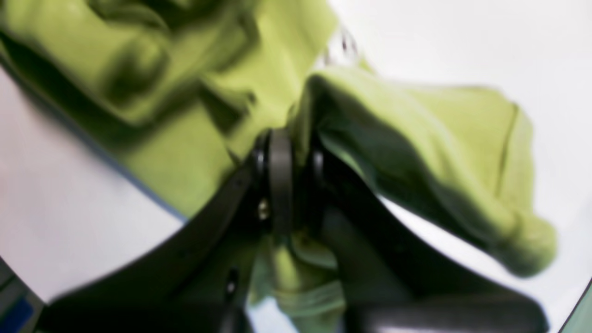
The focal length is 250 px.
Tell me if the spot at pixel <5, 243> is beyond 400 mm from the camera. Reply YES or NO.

NO.

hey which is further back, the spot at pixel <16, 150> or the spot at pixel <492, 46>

The spot at pixel <492, 46>.

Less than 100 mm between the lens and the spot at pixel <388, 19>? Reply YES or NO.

NO.

